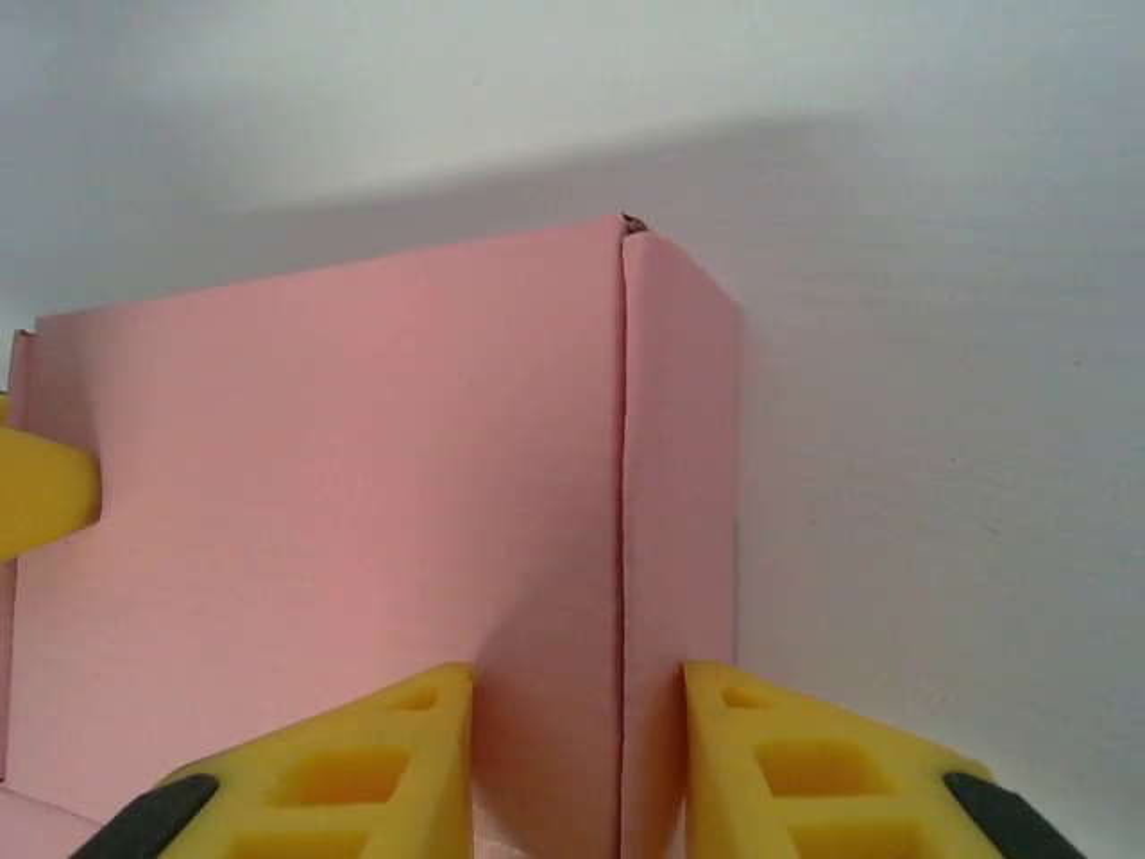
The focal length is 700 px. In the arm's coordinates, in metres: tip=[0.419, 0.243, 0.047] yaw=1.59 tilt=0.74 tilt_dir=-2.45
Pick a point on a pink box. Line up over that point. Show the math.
Pink box: pixel (383, 469)
Spot straight below the gripper: (582, 694)
Gap right in the image ~ -0.022 m
Gap up in the image ~ 0.030 m
Image right, in the arm's axes = (cos(yaw), sin(yaw)) = (cos(1.59), sin(1.59)) = (-0.019, 1.000)
Image up, in the arm's axes = (-sin(yaw), cos(yaw)) = (-1.000, -0.019)
Move = gap right * image right + gap up * image up = -0.022 * (-0.019, 1.000) + 0.030 * (-1.000, -0.019) = (-0.030, -0.023) m
Target = tip + move = (0.419, 0.243) + (-0.030, -0.023) = (0.389, 0.220) m
Length of the move = sqrt((-0.030)**2 + (-0.023)**2) = 0.038 m
Lined up before the move (within 0.02 m)? 0.038 >= 0.02, so no
